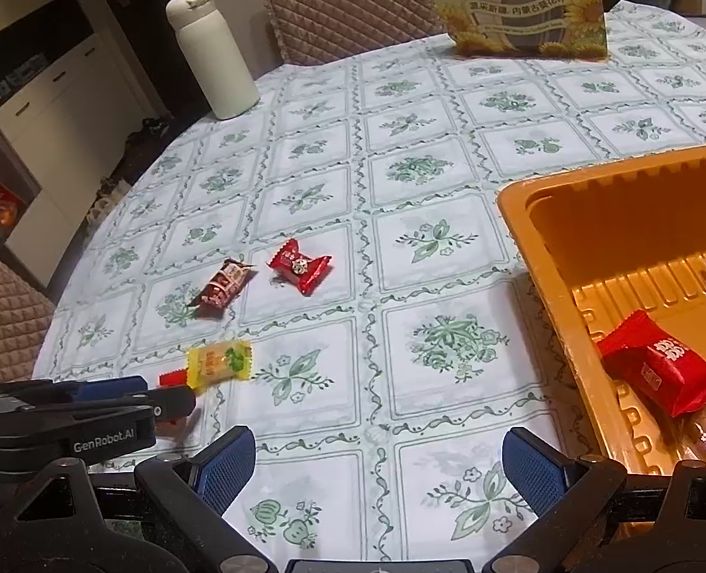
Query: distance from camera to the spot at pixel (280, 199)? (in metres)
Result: The camera is 0.398m from the spot at pixel (280, 199).
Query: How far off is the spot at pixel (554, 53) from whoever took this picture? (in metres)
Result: Estimated at 0.447m.
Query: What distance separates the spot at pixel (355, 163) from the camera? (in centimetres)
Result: It's roughly 40.2cm from the lens.
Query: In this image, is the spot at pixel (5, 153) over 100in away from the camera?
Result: no
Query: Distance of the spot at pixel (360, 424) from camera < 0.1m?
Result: no
